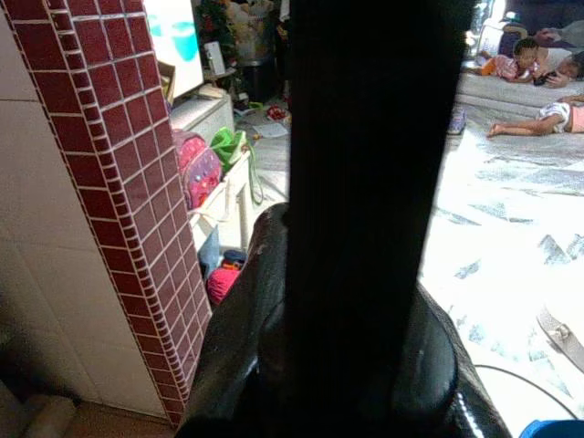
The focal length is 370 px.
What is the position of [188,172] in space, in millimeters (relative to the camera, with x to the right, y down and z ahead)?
(-245, -106, 855)

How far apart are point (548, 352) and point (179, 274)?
3.114ft

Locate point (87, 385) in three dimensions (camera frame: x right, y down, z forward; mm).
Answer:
(-480, 390, 853)

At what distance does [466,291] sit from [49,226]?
1101 mm

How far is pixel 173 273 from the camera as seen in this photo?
2.218 feet

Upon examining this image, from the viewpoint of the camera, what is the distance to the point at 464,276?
1195 millimetres

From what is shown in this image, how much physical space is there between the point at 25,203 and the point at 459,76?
684 millimetres

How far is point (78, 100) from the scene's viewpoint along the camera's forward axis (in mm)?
445

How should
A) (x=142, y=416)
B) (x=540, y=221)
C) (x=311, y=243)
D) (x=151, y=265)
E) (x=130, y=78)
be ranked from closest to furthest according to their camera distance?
(x=311, y=243) → (x=130, y=78) → (x=151, y=265) → (x=142, y=416) → (x=540, y=221)

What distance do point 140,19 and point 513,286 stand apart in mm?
1208

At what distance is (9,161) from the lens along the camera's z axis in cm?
53.2

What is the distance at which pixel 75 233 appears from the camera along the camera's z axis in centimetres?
57.6

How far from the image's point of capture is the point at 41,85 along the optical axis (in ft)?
1.455

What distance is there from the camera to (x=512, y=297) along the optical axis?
3.647 feet

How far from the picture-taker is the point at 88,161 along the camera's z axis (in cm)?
49.0

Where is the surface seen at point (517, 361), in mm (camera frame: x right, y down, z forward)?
(572, 369, 938)

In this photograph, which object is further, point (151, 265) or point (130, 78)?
point (151, 265)

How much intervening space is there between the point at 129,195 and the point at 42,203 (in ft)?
0.485

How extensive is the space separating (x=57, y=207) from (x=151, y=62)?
26.2cm

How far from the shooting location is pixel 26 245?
630 mm

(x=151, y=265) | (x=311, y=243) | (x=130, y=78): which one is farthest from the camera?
(x=151, y=265)

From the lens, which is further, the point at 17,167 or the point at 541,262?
the point at 541,262

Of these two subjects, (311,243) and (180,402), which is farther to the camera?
(180,402)
